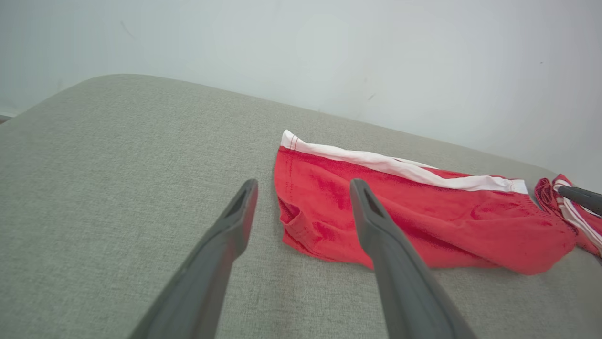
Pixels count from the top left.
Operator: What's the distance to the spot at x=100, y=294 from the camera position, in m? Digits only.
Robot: 0.140
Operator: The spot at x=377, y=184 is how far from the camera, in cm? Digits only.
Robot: 25.5
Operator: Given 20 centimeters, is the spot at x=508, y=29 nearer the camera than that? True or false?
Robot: False
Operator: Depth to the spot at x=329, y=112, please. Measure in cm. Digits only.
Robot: 60.2
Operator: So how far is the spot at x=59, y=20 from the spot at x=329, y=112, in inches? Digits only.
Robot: 24.8
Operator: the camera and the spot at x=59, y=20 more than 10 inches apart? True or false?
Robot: True
